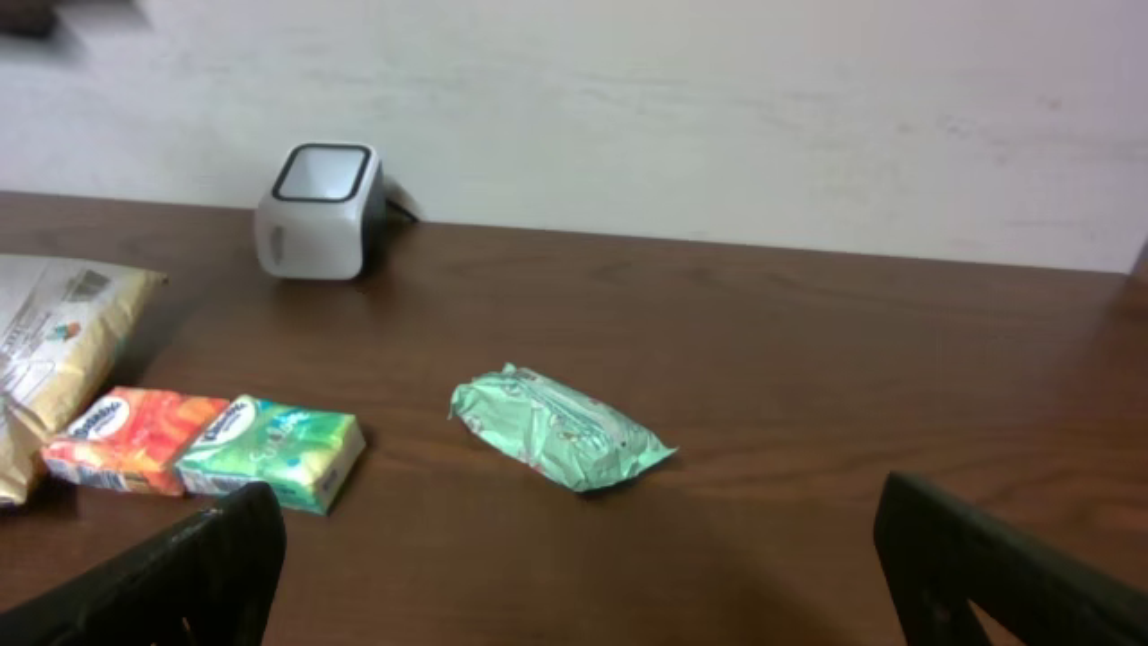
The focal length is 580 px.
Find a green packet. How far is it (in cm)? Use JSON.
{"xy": [551, 427], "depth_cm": 30.7}
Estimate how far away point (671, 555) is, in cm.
27.8
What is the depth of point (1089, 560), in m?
0.284
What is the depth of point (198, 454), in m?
0.280
